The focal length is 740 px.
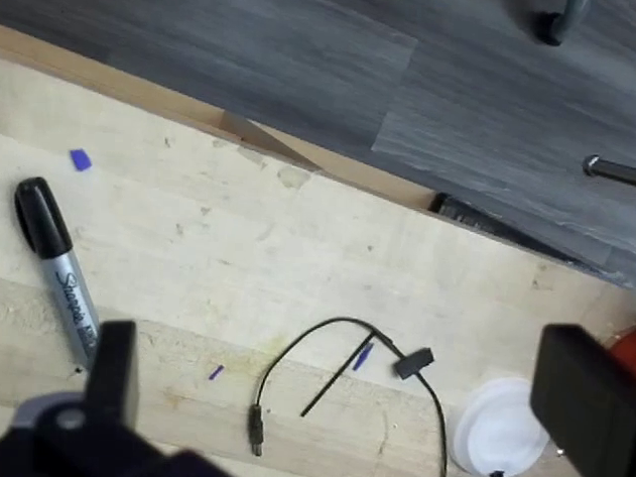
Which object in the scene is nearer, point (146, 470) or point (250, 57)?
point (146, 470)

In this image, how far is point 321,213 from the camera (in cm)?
52.5

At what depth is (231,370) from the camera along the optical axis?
0.539 metres

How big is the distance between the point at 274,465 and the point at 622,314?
12.10 inches

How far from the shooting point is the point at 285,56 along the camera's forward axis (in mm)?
1442

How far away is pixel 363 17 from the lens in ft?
4.825

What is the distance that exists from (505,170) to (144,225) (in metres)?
1.294

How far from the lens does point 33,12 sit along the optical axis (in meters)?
1.265

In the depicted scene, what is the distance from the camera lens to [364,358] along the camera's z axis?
0.574m

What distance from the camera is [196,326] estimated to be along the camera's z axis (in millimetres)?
519

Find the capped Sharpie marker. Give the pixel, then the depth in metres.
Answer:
(56, 272), 0.451 metres

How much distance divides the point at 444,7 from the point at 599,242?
661 mm

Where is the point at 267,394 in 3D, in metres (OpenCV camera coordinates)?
(-0.038, 0.118, 0.555)

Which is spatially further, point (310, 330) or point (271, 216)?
point (310, 330)

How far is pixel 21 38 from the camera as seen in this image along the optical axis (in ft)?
3.895

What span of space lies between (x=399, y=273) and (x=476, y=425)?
0.152m

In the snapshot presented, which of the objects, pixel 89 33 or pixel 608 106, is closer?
pixel 89 33

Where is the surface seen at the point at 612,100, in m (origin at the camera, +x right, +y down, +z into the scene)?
(0.609, -0.289, 1.701)
